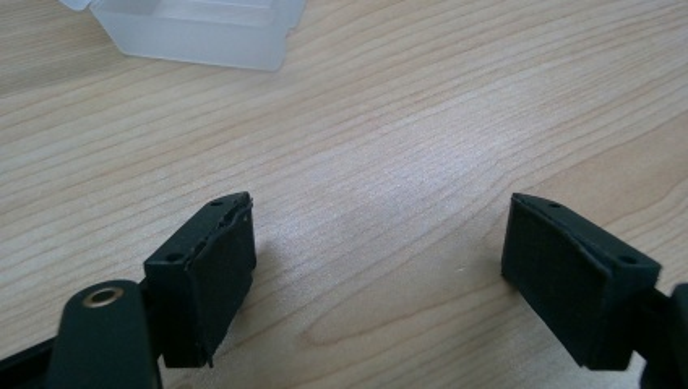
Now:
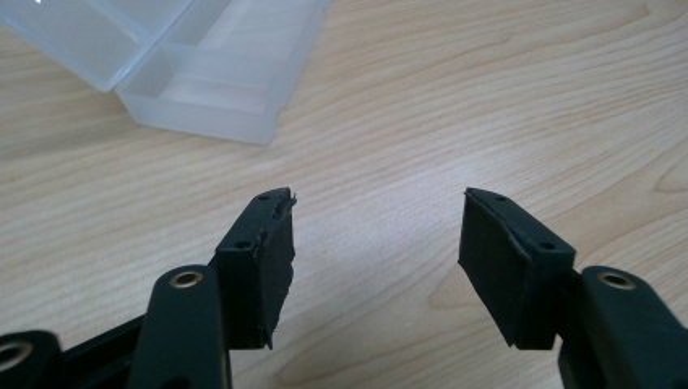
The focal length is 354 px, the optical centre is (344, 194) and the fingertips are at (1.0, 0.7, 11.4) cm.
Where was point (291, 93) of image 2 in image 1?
[300, 13]
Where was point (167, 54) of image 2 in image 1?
out of view
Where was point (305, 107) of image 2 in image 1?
[319, 28]
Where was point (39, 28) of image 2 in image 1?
out of view
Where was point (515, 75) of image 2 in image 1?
out of view
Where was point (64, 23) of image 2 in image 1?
out of view
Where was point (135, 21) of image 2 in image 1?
out of view
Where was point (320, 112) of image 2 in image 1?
[337, 32]
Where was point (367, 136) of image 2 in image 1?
[395, 57]
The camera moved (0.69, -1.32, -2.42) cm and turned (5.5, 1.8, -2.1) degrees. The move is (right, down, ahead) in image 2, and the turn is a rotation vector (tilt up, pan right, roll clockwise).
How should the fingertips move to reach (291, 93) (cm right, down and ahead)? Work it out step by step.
Same point in image 1: (300, 13)
Lens distortion: small
Corrected for the turn = (300, 13) rotated by (-5.5, -1.8, 2.1) degrees = (297, 52)
Shift in y = 52 - 93 = -41 px
Pixels from centre = 52 - 194 = -142 px
Depth = (focal length · move down - pixels from centre · move ahead) / shift = (354 · (-1.32) - (-142) · (-2.42)) / (-41) = (-467.28 - 343.64) / (-41) = -810.92 / (-41) = 19.8 cm
Right of the camera = (x - centre x) · depth / focal length = (291 - 344) · 19.8 / 354 = -3.0 cm
Down from the camera = (y - centre y) · depth / focal length = (93 - 194) · 19.8 / 354 = -5.6 cm
Offset = (right, down, depth) - fingertips = (-3.0, -5.6, 19.8) - (1.0, 0.7, 11.4) = (-4.0, -6.3, 8.4) cm
Between the fingers? no
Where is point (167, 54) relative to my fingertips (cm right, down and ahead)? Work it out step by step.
Same point in image 1: out of view, so can't triangulate
Depth by eye ≈ 19.5 cm
Right of the camera = (x - centre x) · depth / focal length = (167 - 344) · 19.5 / 354 = -9.8 cm
Down from the camera = (y - centre y) · depth / focal length = (54 - 194) · 19.5 / 354 = -7.7 cm
Offset = (right, down, depth) - fingertips = (-9.8, -7.7, 19.5) - (1.0, 0.7, 11.4) = (-10.8, -8.4, 8.1) cm
Between the fingers? no
